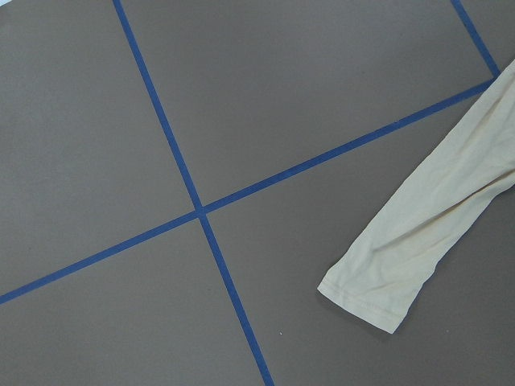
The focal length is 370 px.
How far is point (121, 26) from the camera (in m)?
0.513
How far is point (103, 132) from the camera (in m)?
0.496
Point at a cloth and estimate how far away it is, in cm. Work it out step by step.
Location: (378, 277)
Edge pixels: (412, 172), (473, 222)
Apparent size = sqrt((473 - 412)^2 + (222 - 172)^2) = 79 px
True size ≈ 8.9 cm
Distance = focal length * true size / apparent size = 370 * 8.9 / 79 = 41.7 cm
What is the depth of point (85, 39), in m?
0.516
